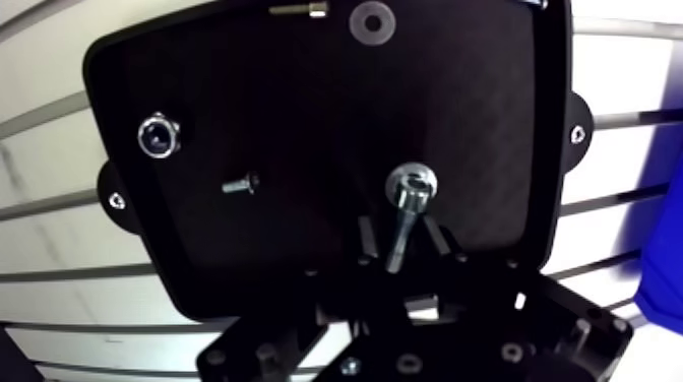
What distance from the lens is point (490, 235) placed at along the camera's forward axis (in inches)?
7.31

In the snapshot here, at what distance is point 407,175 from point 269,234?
69 mm

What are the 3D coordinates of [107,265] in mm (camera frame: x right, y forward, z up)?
(-129, 201, -42)

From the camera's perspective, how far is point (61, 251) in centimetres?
19.7

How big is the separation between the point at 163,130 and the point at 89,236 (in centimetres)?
9.2

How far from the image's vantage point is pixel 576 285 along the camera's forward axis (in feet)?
0.706

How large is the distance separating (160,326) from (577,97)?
27.3cm

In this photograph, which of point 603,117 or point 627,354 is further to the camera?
point 627,354

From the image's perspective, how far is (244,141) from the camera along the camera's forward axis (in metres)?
0.161

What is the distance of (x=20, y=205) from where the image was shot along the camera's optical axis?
187 millimetres

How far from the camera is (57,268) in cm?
20.3

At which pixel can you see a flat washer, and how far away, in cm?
[371,22], 14.0 cm

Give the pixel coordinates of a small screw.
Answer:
(299, 9)

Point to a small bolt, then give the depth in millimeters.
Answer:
[240, 185], 165 millimeters

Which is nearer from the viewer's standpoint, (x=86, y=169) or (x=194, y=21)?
(x=194, y=21)

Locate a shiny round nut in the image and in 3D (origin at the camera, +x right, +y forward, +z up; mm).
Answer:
(160,135), at (-70, 152, 25)

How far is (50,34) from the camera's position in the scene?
0.450 ft

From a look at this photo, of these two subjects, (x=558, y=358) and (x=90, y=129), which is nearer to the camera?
(x=558, y=358)

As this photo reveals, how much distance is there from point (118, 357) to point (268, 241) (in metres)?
0.174

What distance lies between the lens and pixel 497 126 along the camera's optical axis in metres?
0.159

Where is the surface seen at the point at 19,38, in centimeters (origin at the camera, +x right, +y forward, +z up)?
(-15.1, 13.6, 7.7)

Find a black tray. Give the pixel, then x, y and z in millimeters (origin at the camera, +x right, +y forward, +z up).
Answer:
(304,101), at (-9, 153, 38)
